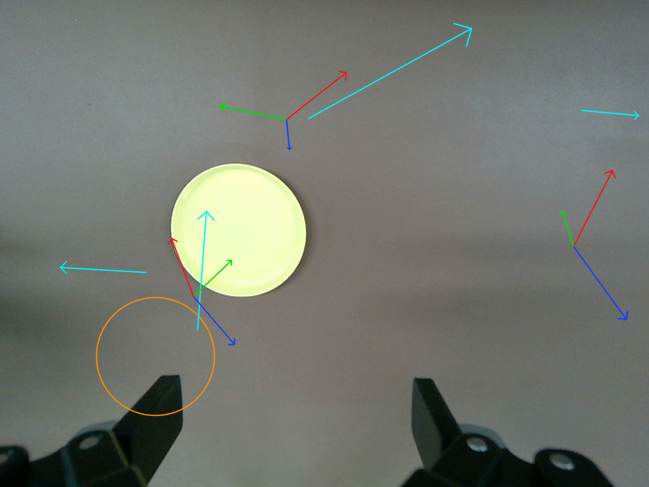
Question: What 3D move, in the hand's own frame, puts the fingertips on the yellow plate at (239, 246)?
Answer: You'd move 108 millimeters to the left, 13 millimeters up and 395 millimeters forward.

